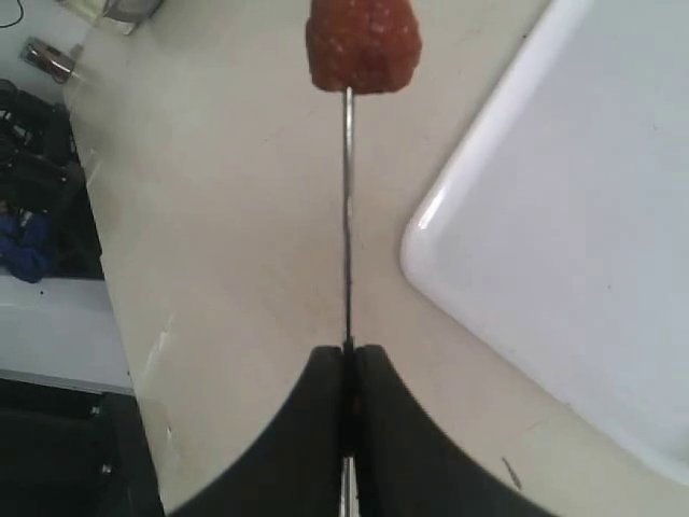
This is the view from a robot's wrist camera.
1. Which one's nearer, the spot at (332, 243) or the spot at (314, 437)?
The spot at (314, 437)
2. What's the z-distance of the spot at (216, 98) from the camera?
25.6 inches
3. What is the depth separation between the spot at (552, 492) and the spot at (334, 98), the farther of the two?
9.4 inches
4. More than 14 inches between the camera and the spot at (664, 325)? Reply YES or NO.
NO
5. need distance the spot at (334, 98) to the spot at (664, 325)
12.5 inches
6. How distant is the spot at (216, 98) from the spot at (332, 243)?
14.1 inches
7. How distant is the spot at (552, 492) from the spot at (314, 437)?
6.8 inches
